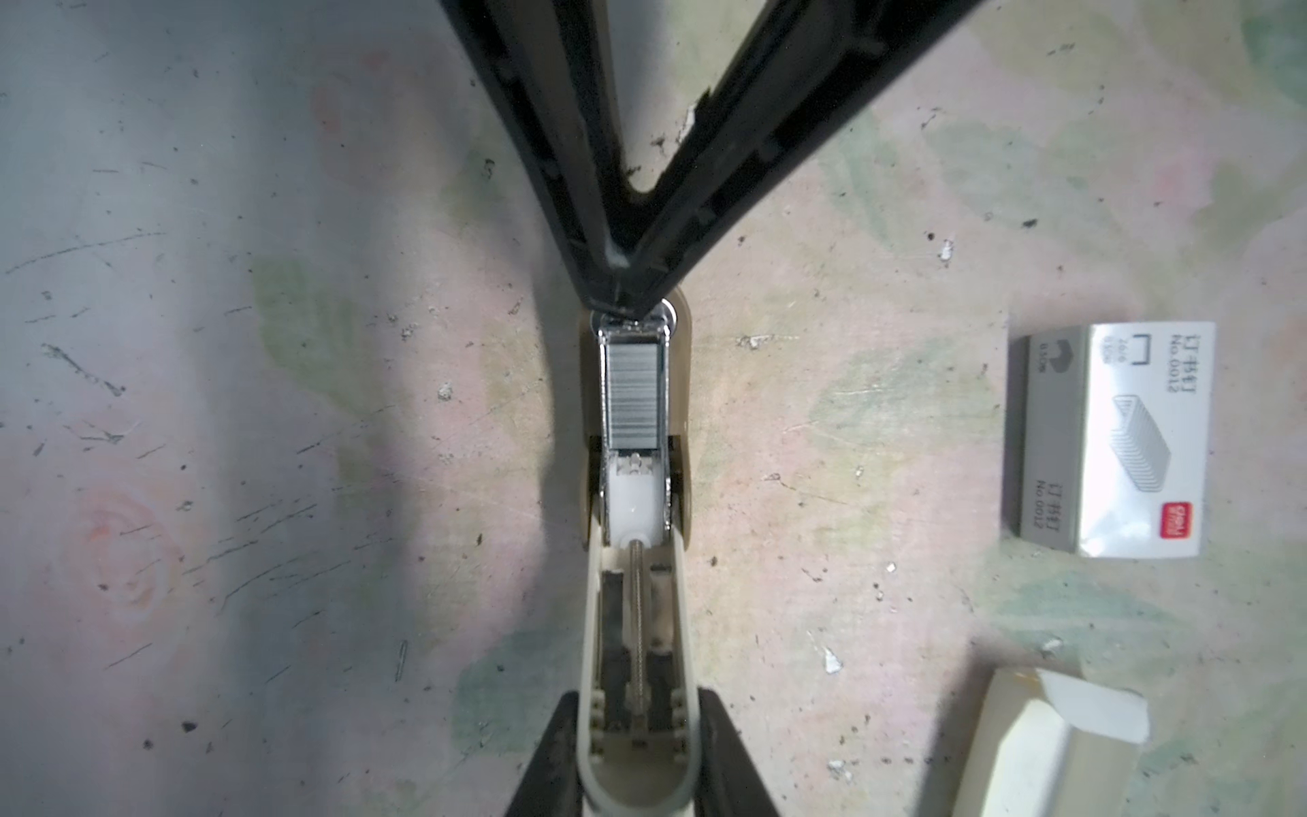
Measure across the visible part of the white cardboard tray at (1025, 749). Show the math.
True size ≈ 4.8 cm
Edge pixels: (973, 735), (1131, 778)
Size in pixels = √((1131 − 973)² + (778 − 735)²) = 164 px
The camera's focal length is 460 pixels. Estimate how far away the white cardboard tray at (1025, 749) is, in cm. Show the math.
Depth = focal length × true size / size in pixels = 460 × 4.8 / 164 = 13.5 cm
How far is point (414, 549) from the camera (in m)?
0.14
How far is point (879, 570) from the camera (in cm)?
13.3
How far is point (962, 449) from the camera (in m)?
0.13
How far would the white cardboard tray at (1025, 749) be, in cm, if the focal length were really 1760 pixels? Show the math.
Depth = focal length × true size / size in pixels = 1760 × 4.8 / 164 = 51.5 cm
